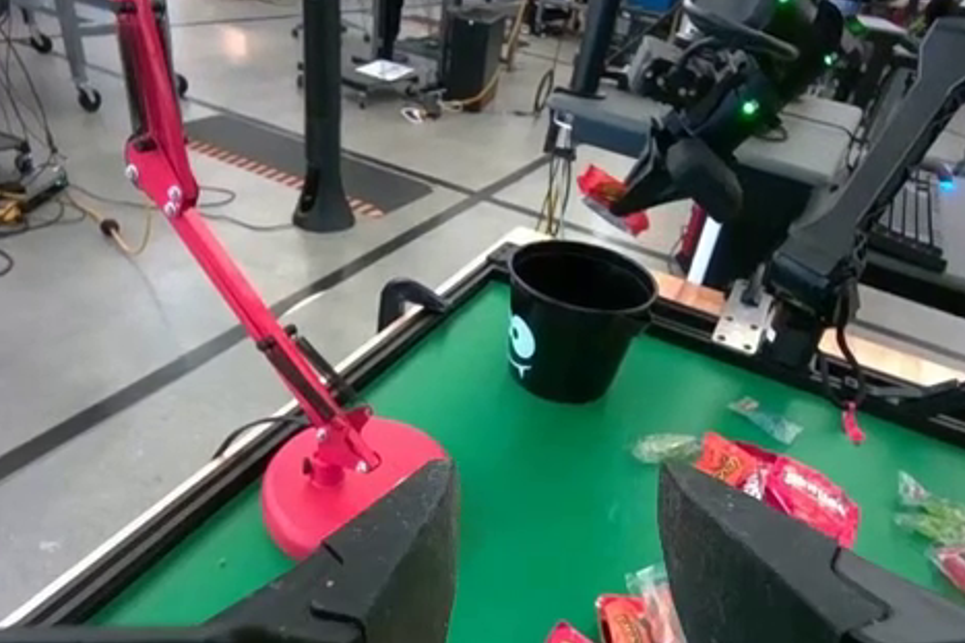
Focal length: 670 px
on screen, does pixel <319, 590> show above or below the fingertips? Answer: below
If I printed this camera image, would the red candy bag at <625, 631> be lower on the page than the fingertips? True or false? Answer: true
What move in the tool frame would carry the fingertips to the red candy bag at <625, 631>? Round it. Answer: right: 7 centimetres, down: 25 centimetres and forward: 26 centimetres
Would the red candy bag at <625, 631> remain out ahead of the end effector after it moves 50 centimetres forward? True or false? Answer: false
